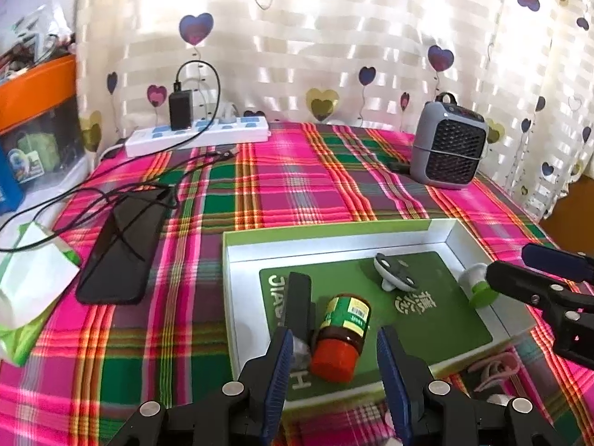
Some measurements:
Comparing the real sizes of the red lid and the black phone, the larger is the black phone.
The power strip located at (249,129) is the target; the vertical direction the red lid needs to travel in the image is up.
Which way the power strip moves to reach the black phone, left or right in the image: left.
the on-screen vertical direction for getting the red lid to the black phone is up
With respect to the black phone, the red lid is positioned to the right in the frame.
